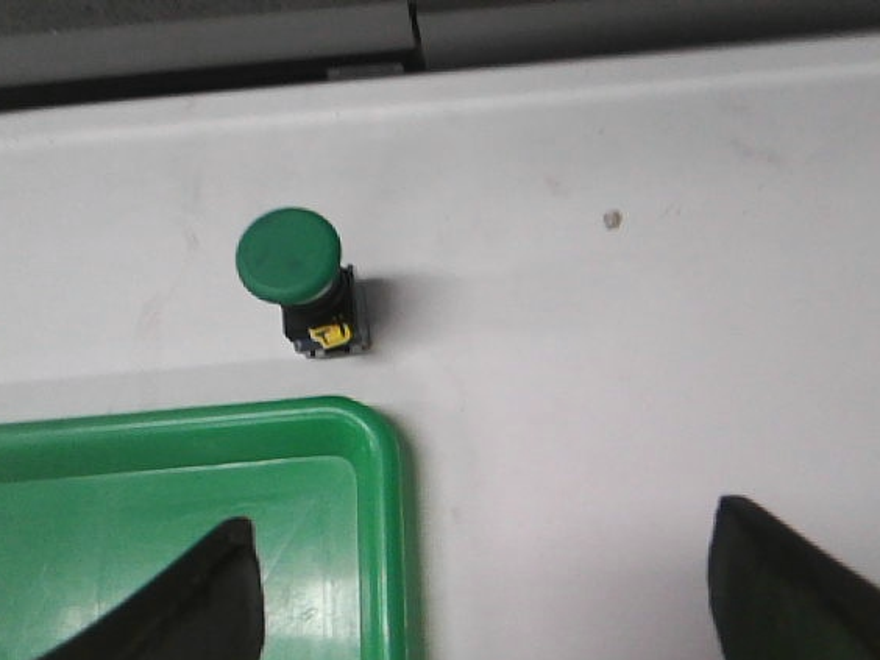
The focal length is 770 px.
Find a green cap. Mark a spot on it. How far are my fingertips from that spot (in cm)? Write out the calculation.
Where the fingertips would meet: pixel (495, 567), depth ≈ 11.7 cm
Green cap: pixel (287, 258), depth ≈ 27.7 cm
Ahead = object depth - fingertip depth = 27.7 - 11.7 = 16.0 cm
Right of the fingertips ≈ -7.1 cm
Down from the fingertips ≈ -6.7 cm
Total distance = √(ahead² + right² + down²) = √(16.0² + (-7.1)² + (-6.7)²) = 18.7 cm
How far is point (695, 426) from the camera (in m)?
0.330
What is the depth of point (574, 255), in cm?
35.8
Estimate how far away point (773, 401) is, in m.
0.332
